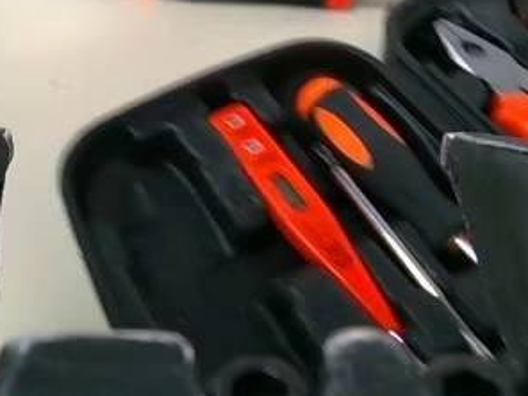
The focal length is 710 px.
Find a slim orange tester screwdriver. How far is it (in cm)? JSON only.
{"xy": [289, 197], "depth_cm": 25.3}
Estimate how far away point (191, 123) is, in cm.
27.6
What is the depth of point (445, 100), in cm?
27.4
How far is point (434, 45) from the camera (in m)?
0.306
